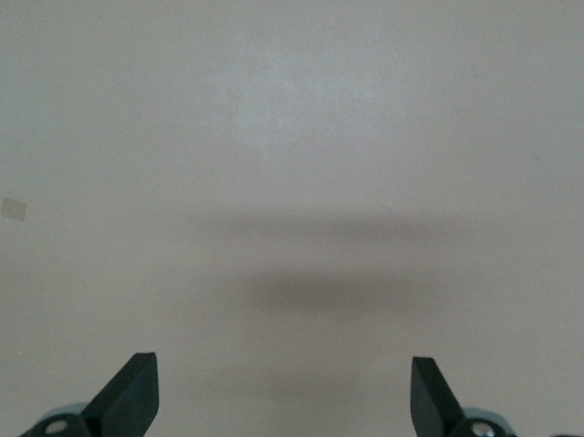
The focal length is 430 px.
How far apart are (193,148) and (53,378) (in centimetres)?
36.6

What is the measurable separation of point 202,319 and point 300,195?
0.682 feet

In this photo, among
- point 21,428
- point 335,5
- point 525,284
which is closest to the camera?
point 335,5

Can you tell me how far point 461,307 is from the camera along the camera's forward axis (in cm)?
55.5

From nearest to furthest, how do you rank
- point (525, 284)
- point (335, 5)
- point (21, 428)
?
point (335, 5), point (525, 284), point (21, 428)

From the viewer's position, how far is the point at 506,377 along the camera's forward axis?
567mm

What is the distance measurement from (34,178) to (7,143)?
53 mm

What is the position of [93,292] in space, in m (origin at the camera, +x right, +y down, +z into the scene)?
(-0.257, 0.096, 0.576)

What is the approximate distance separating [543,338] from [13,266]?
699 millimetres

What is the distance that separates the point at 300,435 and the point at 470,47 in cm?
55.1

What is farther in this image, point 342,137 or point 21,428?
point 21,428

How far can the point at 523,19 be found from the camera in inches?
19.46

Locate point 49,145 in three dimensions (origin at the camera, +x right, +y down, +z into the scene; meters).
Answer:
(-0.300, -0.091, 0.548)

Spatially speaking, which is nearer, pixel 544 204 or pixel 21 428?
pixel 544 204

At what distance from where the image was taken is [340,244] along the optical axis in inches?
21.63

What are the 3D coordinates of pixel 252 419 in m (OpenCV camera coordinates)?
(-0.052, 0.274, 0.595)

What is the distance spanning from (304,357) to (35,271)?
0.367 m

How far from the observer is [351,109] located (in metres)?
0.522

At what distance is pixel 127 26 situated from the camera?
0.520m

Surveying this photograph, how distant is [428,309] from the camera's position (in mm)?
557

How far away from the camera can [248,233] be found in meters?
0.553

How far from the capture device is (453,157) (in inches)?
20.66

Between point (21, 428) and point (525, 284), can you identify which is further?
point (21, 428)
